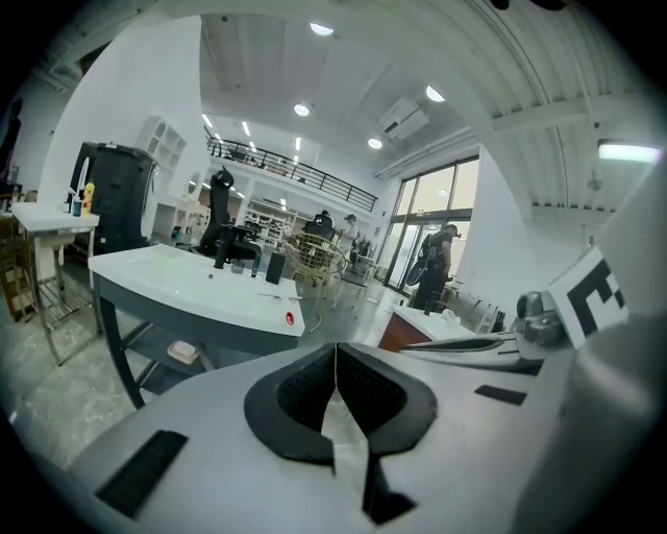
Compute the depth of the surface at x=397, y=244 in camera coordinates. Report lengths in metres. Roughly is fine.
5.2 meters.

Give the 3D distance separating the surface at x=304, y=211 and the surface at x=414, y=244. Report lengths in metres. Roughly is fine.
I get 4.0 meters.

Work out how far the surface at x=450, y=203 is from the camera's viewpoint. Report lengths in metres. Roughly is fine.
Looks like 3.6 meters.

